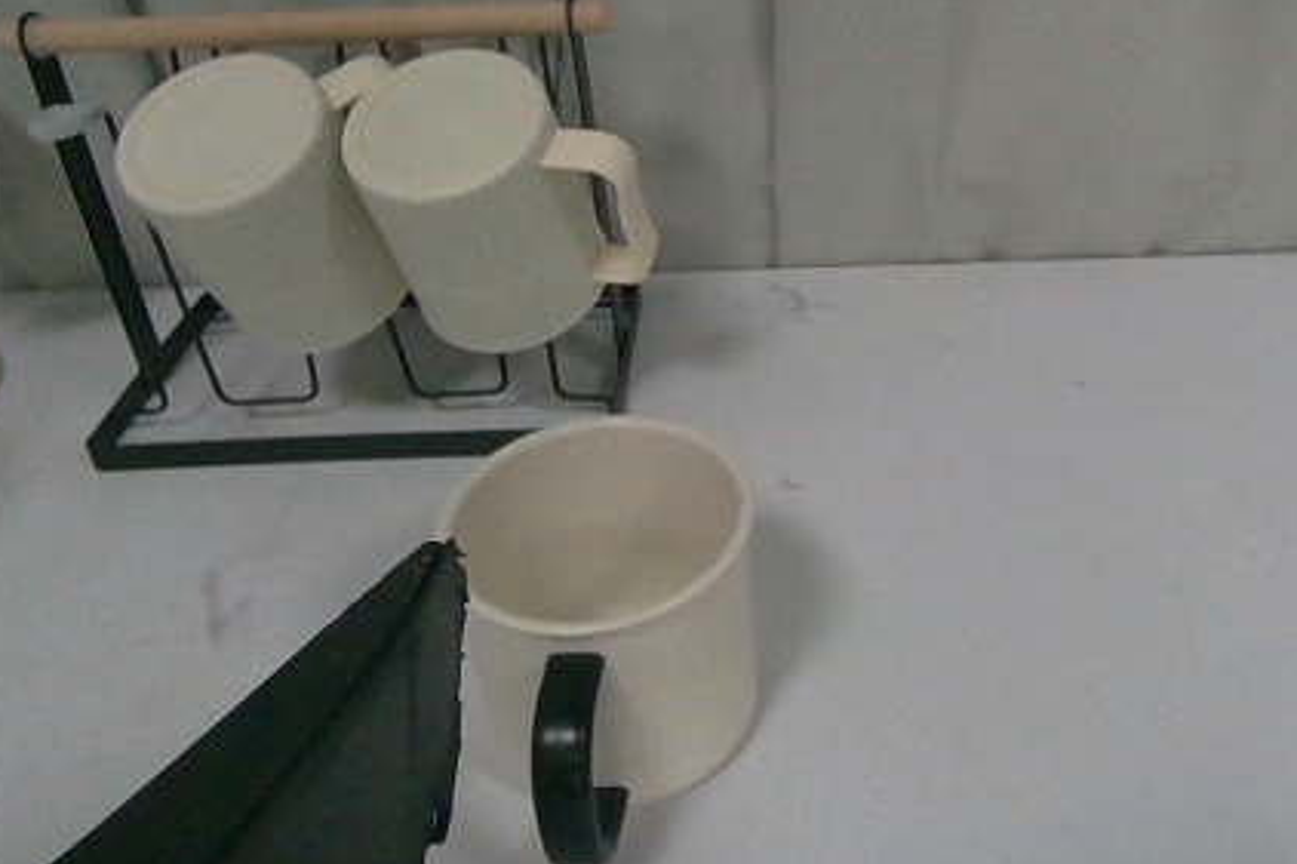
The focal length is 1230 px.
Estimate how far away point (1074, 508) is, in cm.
49.1
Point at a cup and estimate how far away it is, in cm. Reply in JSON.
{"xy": [600, 533], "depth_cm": 42.0}
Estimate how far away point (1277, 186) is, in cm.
62.7
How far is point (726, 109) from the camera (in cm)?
58.4
